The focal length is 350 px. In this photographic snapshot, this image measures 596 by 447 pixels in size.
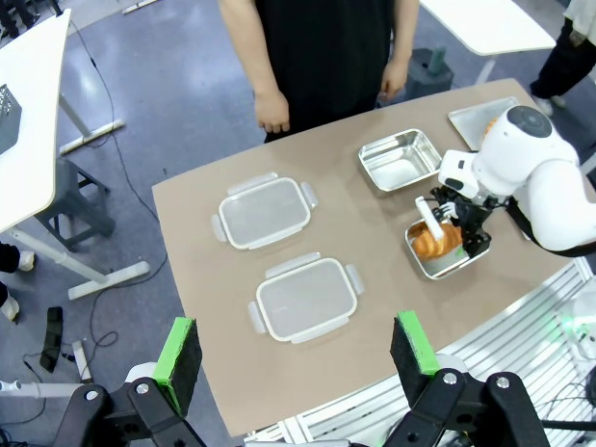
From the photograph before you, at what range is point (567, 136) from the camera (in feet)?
6.59

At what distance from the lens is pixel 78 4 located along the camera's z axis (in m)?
2.58

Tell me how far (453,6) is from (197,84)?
63.25 inches

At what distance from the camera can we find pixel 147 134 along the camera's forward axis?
194.9cm

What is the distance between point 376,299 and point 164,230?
0.49 metres

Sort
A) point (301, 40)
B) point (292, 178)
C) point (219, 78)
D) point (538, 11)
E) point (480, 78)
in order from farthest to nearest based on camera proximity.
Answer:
1. point (538, 11)
2. point (219, 78)
3. point (480, 78)
4. point (292, 178)
5. point (301, 40)

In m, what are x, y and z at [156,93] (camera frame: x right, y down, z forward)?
(-0.934, -0.857, 2.073)

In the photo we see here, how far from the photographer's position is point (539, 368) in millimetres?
745

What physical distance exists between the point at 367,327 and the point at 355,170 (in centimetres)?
36.1

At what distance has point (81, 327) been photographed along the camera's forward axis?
151.7 cm

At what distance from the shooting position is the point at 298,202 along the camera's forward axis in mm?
777

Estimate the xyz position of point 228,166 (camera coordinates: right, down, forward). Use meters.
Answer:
(-0.166, -0.138, 0.821)

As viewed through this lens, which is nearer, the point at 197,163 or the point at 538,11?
the point at 197,163

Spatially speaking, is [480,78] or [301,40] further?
[480,78]

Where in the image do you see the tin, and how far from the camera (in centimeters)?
[400,161], 83.2 centimeters

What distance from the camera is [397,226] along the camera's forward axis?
2.494 feet

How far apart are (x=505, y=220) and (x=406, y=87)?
111.3cm

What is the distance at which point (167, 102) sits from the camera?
2.04 meters
